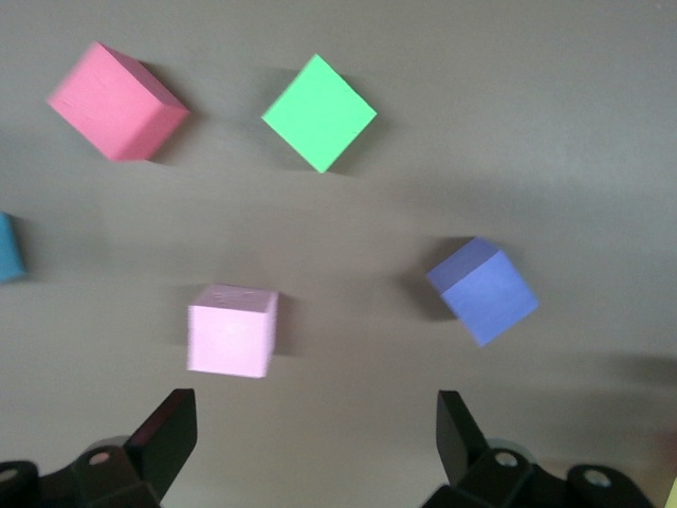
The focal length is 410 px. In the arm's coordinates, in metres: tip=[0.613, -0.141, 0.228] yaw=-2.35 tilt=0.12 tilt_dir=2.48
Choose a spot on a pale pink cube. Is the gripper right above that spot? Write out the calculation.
Pale pink cube: pixel (234, 331)
Going straight down, the gripper lands at: (327, 273)
Error right in the image ≈ -0.077 m
Error up in the image ≈ -0.034 m
Image right, in the arm's axes = (cos(yaw), sin(yaw)) = (cos(-2.35), sin(-2.35)) = (-0.703, -0.711)
Image up, in the arm's axes = (-sin(yaw), cos(yaw)) = (0.711, -0.703)
Move = error right · image right + error up · image up = -0.077 · (-0.703, -0.711) + (-0.034) · (0.711, -0.703) = (0.030, 0.079) m
Goal = tip + move = (0.613, -0.141) + (0.030, 0.079) = (0.643, -0.062) m
Distance to move = √(0.030² + 0.079²) = 0.085 m
Lined up (within 0.02 m)? 0.085 ≥ 0.02, so no
